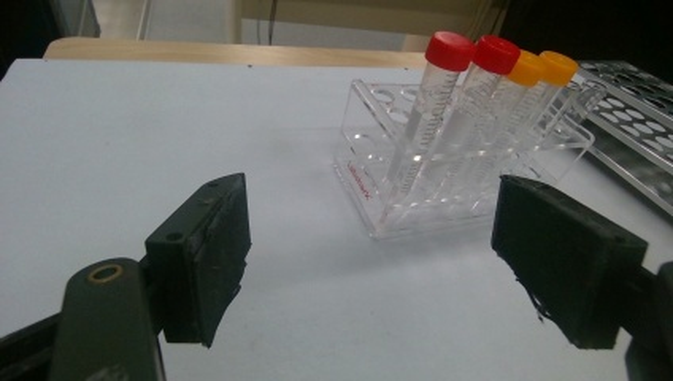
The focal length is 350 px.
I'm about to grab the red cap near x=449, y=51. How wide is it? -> ~2.0 cm
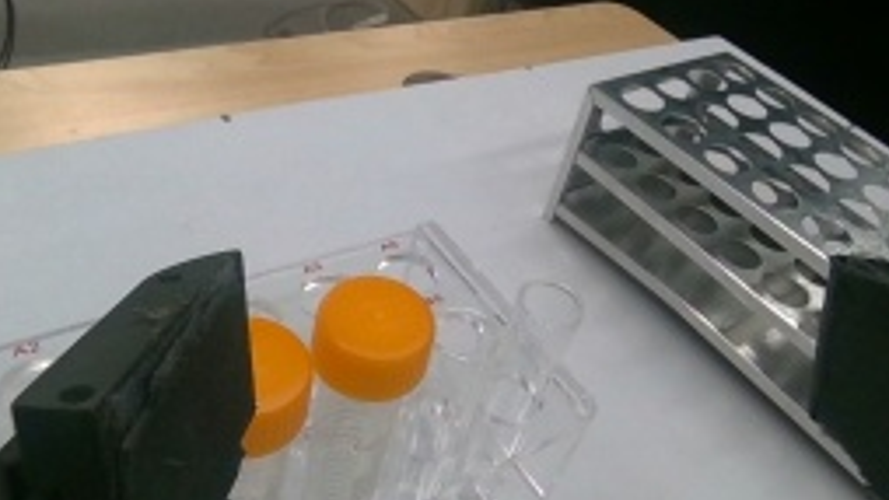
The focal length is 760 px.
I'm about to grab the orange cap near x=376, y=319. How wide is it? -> ~2.0 cm
